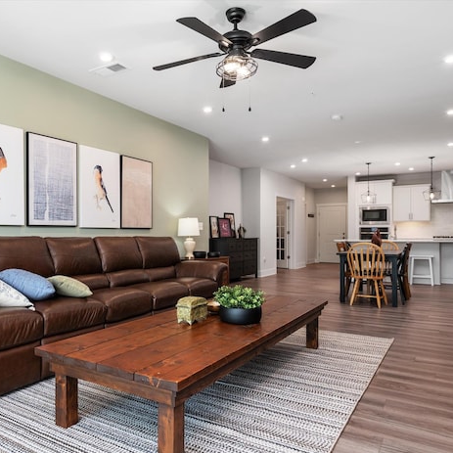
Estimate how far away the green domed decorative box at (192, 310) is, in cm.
253.7
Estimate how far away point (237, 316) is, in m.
2.492
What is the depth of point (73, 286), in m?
3.105
